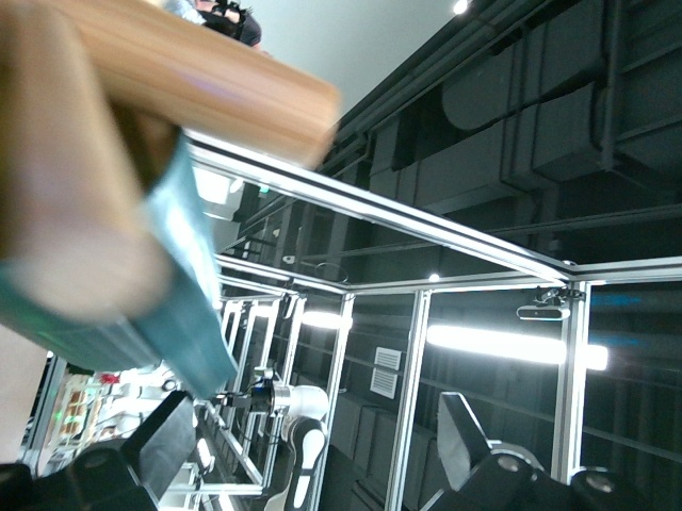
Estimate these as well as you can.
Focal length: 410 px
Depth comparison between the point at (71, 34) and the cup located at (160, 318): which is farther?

the cup located at (160, 318)

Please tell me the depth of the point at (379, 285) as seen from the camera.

around 175.7 centimeters

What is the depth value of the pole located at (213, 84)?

around 9.6 centimeters

